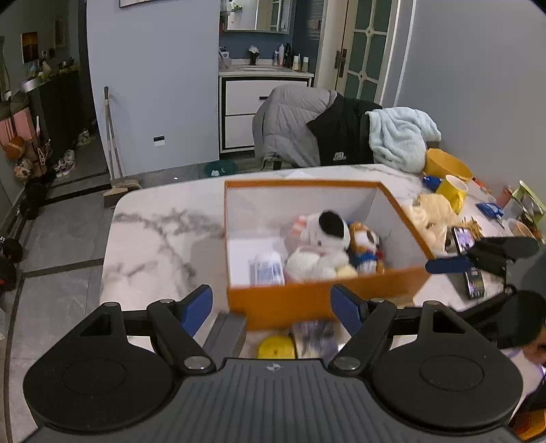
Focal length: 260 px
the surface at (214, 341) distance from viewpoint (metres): 0.252
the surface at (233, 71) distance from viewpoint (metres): 1.644
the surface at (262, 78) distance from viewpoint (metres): 1.724
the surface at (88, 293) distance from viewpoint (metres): 1.069
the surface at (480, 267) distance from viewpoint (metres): 0.189
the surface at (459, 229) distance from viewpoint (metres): 0.442
